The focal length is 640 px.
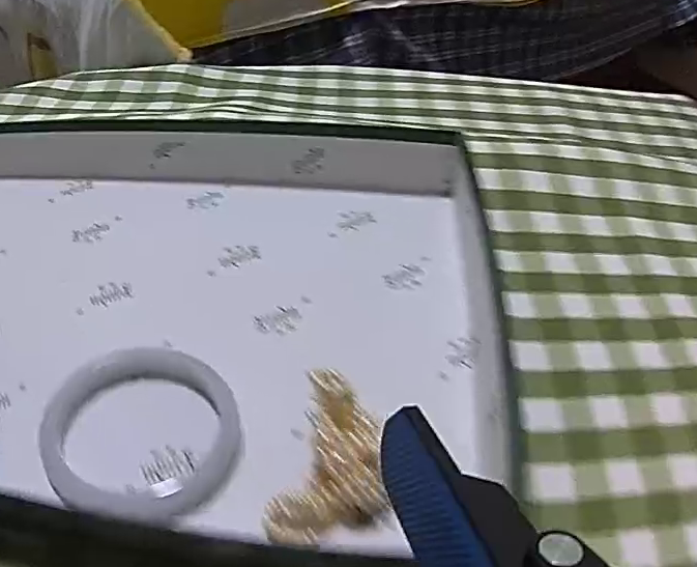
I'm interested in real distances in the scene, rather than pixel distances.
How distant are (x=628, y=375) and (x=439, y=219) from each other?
11.8 cm

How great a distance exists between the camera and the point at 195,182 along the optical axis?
32.2cm

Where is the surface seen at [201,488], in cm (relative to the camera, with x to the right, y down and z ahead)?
(-4.5, 6.6, 19.2)

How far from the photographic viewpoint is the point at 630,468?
0.692 ft

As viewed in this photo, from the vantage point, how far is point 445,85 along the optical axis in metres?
0.476

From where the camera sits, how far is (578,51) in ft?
3.049

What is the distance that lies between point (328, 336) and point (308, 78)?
285mm

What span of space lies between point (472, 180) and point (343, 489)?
0.154 metres

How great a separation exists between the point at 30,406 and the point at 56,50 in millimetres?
492

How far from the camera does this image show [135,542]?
16.1 cm

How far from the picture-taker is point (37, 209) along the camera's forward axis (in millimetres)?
301

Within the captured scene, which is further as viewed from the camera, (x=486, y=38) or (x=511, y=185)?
(x=486, y=38)

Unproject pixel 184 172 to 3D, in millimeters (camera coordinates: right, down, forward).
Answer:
(-84, -58, 320)

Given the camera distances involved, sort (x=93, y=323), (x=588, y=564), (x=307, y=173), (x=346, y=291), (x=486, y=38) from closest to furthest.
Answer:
1. (x=588, y=564)
2. (x=93, y=323)
3. (x=346, y=291)
4. (x=307, y=173)
5. (x=486, y=38)

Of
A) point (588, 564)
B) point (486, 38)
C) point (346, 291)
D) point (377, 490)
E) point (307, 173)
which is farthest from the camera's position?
point (486, 38)

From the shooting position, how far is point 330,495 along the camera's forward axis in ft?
0.598

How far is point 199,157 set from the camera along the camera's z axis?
1.033 ft

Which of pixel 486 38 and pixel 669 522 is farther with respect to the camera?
pixel 486 38

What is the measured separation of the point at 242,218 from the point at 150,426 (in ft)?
0.406

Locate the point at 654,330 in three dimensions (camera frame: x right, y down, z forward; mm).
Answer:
(140, 21, 263)

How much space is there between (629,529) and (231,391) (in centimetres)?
15.1

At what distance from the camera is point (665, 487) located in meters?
0.205
